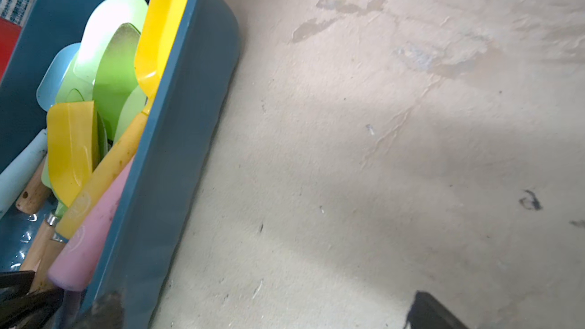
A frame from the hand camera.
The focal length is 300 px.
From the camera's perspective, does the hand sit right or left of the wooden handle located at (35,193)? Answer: right
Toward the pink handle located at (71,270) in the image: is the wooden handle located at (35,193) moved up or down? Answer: down
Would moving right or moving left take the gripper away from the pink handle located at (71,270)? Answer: right
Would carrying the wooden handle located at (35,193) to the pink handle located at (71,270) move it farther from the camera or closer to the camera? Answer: closer
